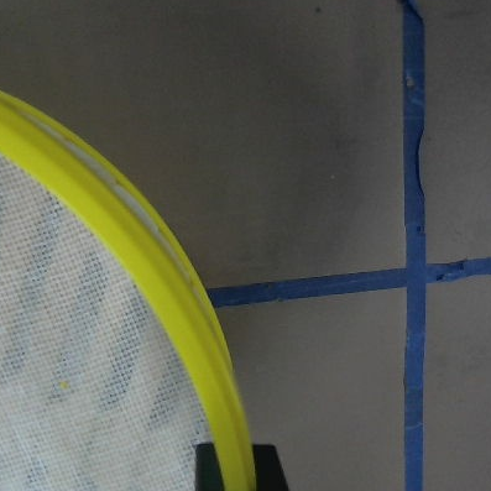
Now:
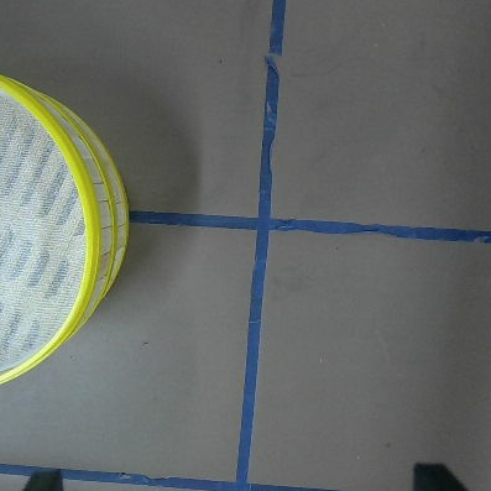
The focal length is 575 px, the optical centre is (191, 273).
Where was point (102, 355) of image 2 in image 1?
out of view
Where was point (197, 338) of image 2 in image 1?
[326, 466]
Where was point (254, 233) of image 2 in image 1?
[402, 292]
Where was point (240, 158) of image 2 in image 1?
[369, 176]
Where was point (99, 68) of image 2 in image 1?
[102, 54]
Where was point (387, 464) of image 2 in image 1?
out of view
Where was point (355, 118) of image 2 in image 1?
out of view
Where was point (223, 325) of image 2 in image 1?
[365, 441]
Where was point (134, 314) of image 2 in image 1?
hidden
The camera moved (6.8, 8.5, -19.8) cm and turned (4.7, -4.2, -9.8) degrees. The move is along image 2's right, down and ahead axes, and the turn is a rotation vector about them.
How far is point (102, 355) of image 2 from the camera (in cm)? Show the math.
In image 1: out of view, so can't triangulate
Estimated depth ≈ 49.6 cm
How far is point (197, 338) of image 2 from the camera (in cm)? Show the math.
In image 1: (326, 466)
Lens distortion: small
Corrected for the turn = (326, 466) rotated by (-4.7, 4.2, 9.8) degrees = (335, 549)
Parallax in y = 549 - 338 = 211 px
Pixels from centre = 549 - 273 = 276 px
Depth = (focal length * move down - pixels from centre * move ahead) / parallax = (575 * 8.5 - 276 * (-19.8)) / 211 = (4887.5 - (-5464.8)) / 211 = 10352.3 / 211 = 49.1 cm
